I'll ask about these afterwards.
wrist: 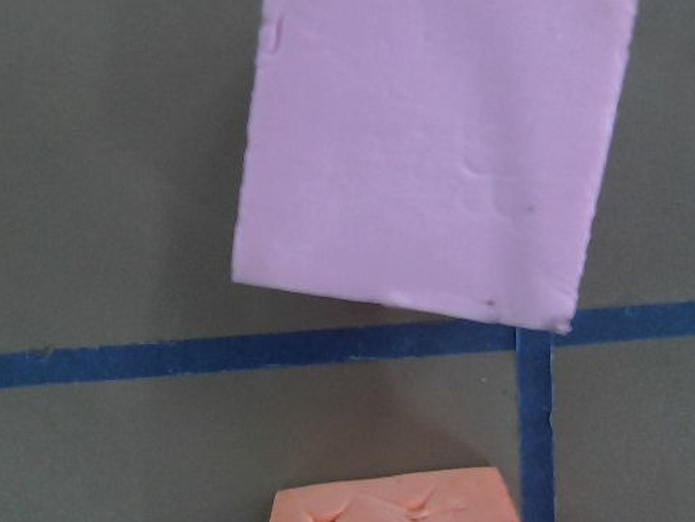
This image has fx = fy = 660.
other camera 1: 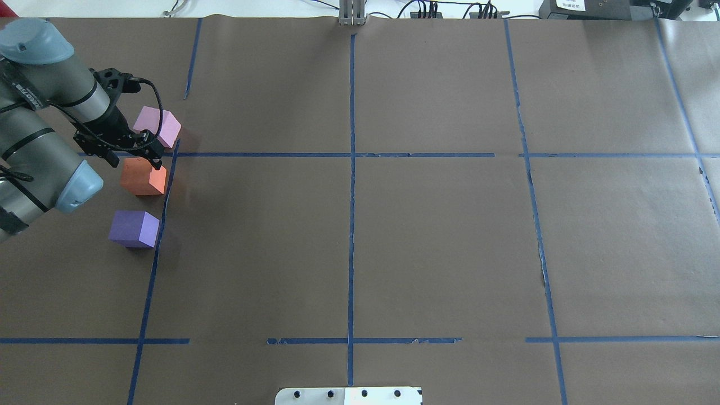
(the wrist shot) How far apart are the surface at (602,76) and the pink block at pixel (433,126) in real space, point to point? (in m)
0.030 m.

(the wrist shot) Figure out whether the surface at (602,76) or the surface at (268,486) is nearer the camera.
The surface at (602,76).

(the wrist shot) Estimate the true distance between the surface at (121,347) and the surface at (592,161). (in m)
0.126 m.

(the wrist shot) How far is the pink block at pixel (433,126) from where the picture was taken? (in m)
0.114 m.

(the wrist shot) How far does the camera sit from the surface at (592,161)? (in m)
0.116 m.

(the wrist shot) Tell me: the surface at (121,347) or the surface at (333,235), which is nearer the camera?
The surface at (333,235).

